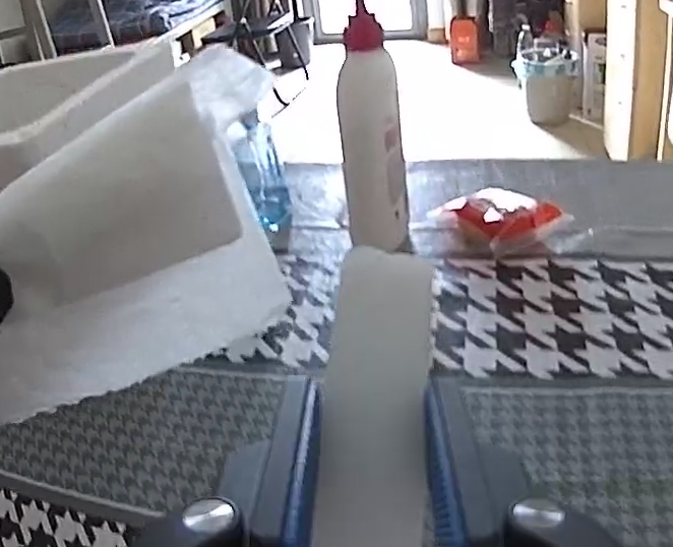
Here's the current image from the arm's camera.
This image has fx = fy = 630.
> Depth check: is the surface at column 480, row 56 in front of the surface at column 514, row 427 from the camera's point of view? Yes or no?
no
> What depth does the camera see the surface at column 290, row 270 at?
~17.5 in
> what depth is the surface at column 216, row 247 at
~6.2 in
